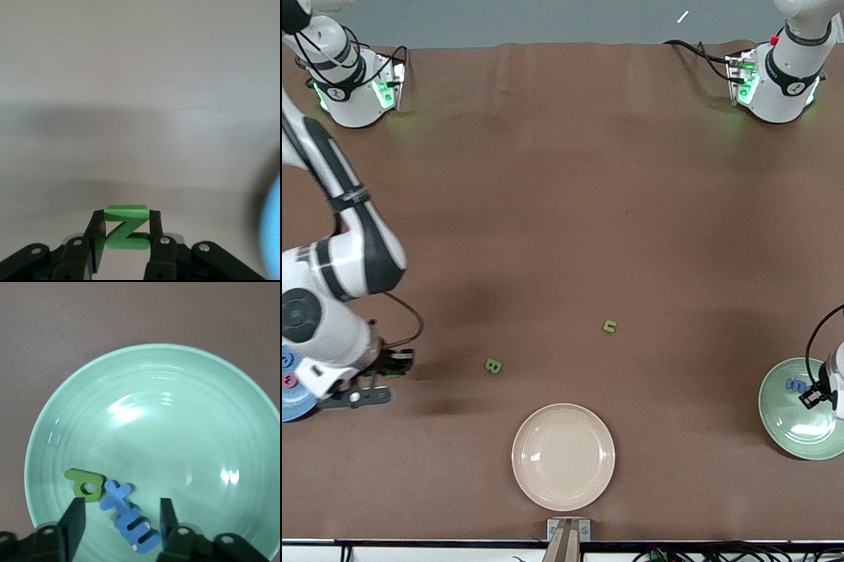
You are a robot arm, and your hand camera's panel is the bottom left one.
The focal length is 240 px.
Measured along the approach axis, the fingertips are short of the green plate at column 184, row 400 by 37 millimeters.
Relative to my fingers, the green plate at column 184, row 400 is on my right.
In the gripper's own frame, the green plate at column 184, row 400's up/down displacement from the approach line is 82 millimeters up.
